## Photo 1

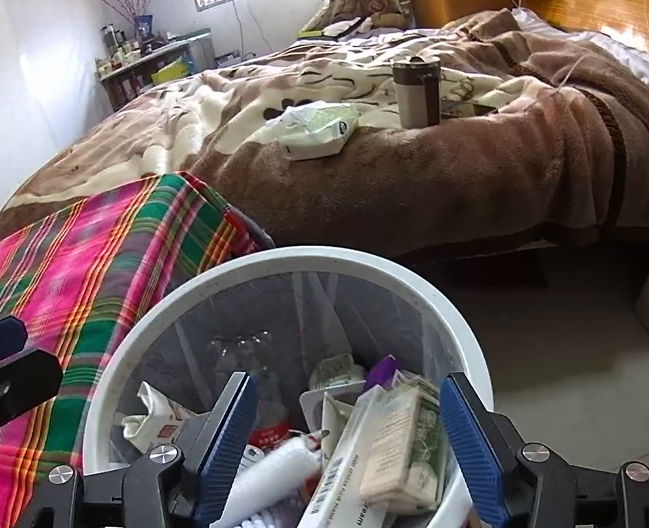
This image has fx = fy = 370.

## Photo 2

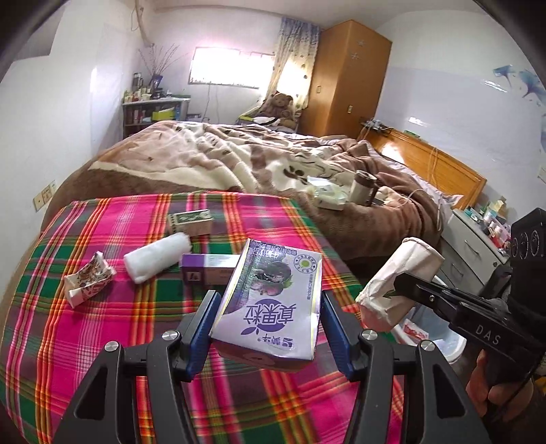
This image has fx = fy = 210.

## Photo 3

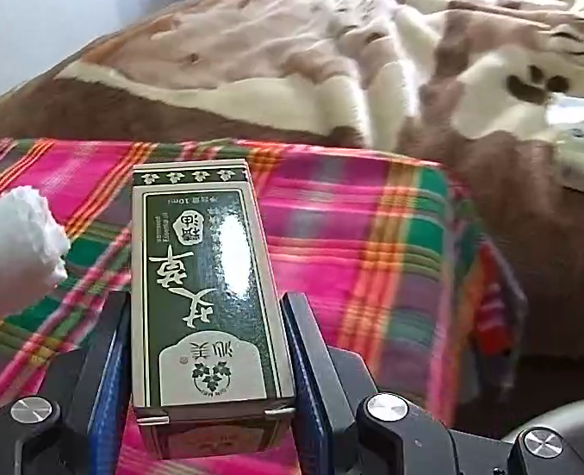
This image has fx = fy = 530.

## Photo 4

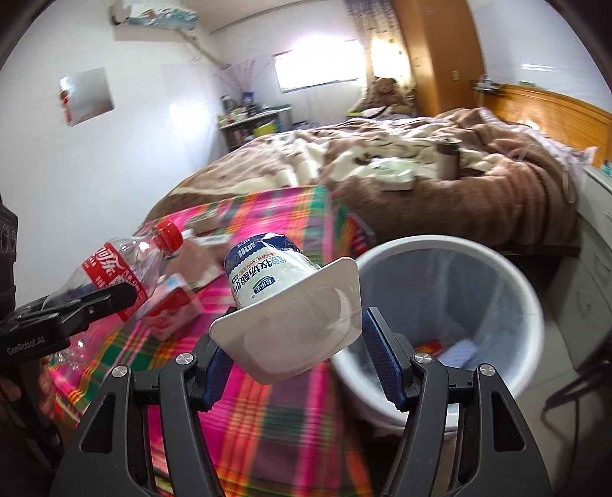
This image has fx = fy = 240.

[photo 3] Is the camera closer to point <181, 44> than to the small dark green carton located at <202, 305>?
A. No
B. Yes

A.

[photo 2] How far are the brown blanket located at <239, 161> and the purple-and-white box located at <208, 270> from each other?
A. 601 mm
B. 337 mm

A.

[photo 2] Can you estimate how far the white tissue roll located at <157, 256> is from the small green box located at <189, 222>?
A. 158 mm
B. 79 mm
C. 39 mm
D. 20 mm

B.

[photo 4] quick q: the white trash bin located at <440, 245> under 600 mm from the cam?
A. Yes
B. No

A.

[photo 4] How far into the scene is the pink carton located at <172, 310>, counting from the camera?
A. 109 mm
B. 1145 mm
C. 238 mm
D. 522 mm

C.

